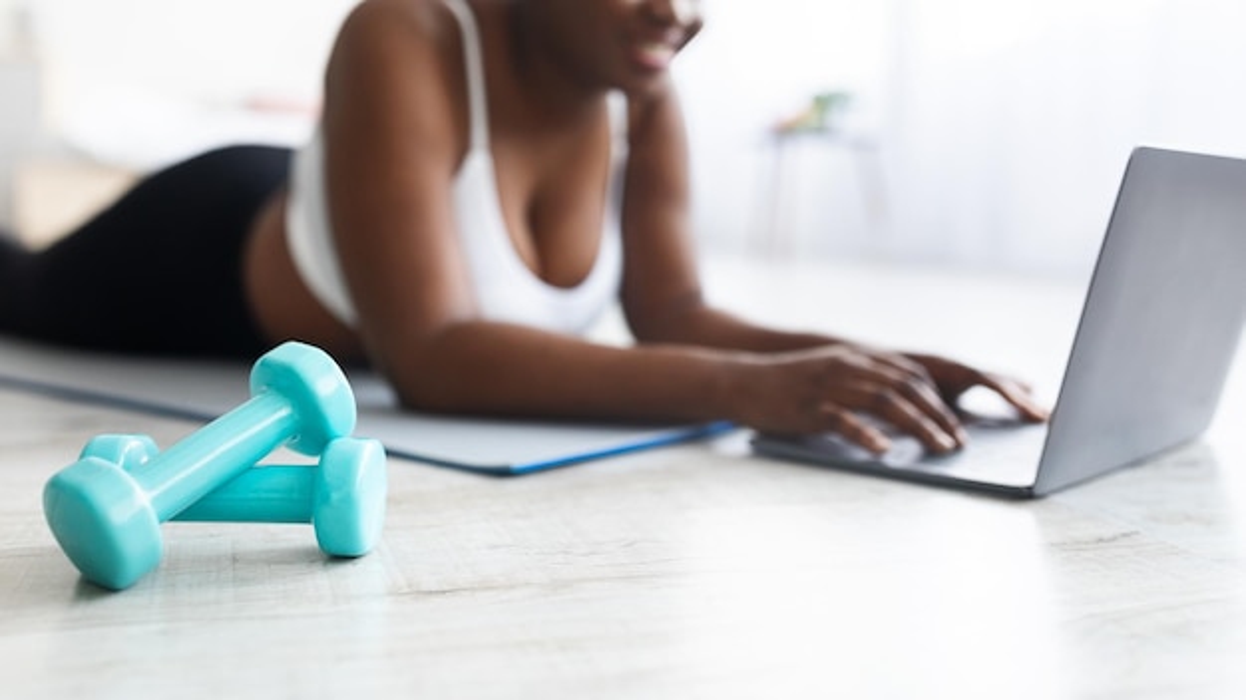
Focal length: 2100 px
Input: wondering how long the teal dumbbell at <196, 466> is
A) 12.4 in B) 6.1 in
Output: B)
